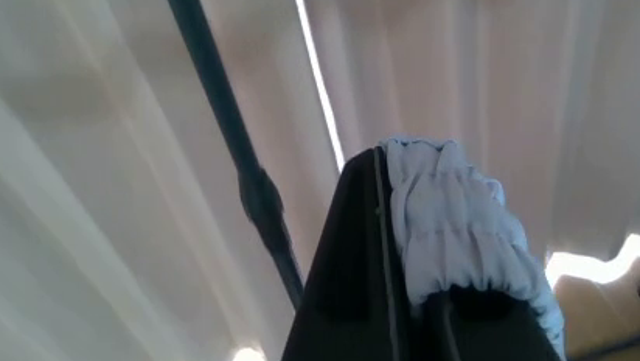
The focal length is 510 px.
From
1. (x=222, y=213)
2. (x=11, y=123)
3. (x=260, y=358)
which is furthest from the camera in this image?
(x=260, y=358)

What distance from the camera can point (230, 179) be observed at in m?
0.797

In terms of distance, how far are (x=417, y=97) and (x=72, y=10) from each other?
0.476 meters

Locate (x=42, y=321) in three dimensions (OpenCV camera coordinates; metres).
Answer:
(-0.505, 0.257, 0.945)

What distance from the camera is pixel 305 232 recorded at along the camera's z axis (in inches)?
36.43

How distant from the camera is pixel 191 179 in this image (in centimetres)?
77.7

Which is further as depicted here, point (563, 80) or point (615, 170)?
point (615, 170)

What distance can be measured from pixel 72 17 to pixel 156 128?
6.70 inches

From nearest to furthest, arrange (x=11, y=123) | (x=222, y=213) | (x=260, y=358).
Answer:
1. (x=11, y=123)
2. (x=222, y=213)
3. (x=260, y=358)

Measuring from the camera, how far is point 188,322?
1029mm

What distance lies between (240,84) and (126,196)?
0.859 ft

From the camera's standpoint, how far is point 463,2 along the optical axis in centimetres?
68.5

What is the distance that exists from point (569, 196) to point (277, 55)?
671 mm

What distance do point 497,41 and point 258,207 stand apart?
0.489 metres

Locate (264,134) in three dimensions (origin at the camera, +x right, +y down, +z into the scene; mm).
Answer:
(-84, -71, 777)

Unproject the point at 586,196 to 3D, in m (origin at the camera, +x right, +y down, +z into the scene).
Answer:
(0.548, 0.033, 0.998)

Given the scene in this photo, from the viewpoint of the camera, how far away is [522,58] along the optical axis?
0.760 metres

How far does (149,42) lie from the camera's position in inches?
24.99

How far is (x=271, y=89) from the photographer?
0.724 m

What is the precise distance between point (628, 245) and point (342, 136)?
0.790 m

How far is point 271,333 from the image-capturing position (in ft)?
3.511

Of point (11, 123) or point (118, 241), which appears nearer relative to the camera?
point (11, 123)

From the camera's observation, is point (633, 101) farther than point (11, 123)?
Yes
